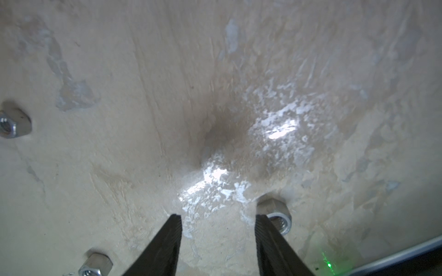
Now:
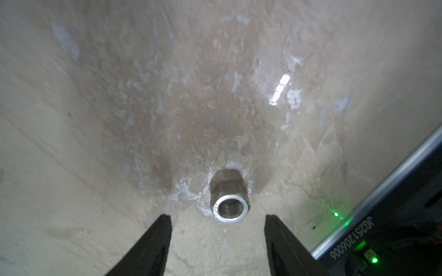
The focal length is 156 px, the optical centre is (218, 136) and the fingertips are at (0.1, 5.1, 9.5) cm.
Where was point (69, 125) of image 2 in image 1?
[185, 95]
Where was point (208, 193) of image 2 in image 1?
[255, 202]
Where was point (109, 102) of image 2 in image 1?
[230, 96]
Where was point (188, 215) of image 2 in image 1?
[227, 212]
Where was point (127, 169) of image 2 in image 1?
[206, 152]
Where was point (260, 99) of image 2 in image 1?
[340, 153]
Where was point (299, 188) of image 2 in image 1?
[325, 232]
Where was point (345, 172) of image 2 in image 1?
[365, 236]
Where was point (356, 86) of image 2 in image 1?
[408, 178]
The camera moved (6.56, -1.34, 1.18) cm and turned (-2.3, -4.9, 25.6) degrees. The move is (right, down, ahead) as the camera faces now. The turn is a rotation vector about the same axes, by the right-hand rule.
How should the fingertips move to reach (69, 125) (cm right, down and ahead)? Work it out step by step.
Match in image 1: (185, 95)
Lens distortion: small
With the camera's turn undone = (185, 95) rotated by (2.3, 4.9, -25.6) degrees = (182, 105)
Shift in x = 182 - 69 = 113 px
Pixels from centre = 182 - 218 = -36 px
Depth = (focal length * move right - pixels from centre * move ahead) / shift = (156 * 6.56 - (-36) * 1.18) / 113 = (1023.36 - (-42.48)) / 113 = 1065.84 / 113 = 9.4 cm
Right of the camera = (x - centre x) * depth / focal length = (69 - 218) * 9.4 / 156 = -9.0 cm
Down from the camera = (y - centre y) * depth / focal length = (125 - 136) * 9.4 / 156 = -0.7 cm
From the fingertips = (right, down, depth) - fingertips = (-9.0, -0.7, 9.4) - (0.1, 5.1, 9.5) = (-9.1, -5.8, -0.1) cm
Is that point where the fingertips would close? no
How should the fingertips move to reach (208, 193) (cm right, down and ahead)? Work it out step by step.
Match in image 1: (255, 202)
Lens distortion: small
With the camera's turn undone = (255, 202) rotated by (2.3, 4.9, -25.6) degrees = (293, 171)
Shift in x = 293 - 208 = 85 px
Pixels from centre = 293 - 218 = 75 px
Depth = (focal length * move right - pixels from centre * move ahead) / shift = (156 * 6.56 - 75 * 1.18) / 85 = (1023.36 - 88.5) / 85 = 934.86 / 85 = 11.0 cm
Right of the camera ~ -0.7 cm
Down from the camera ~ 3.7 cm
From the fingertips = (right, down, depth) - fingertips = (-0.7, 3.7, 11.0) - (0.1, 5.1, 9.5) = (-0.8, -1.4, 1.5) cm
Is that point where the fingertips would close? no
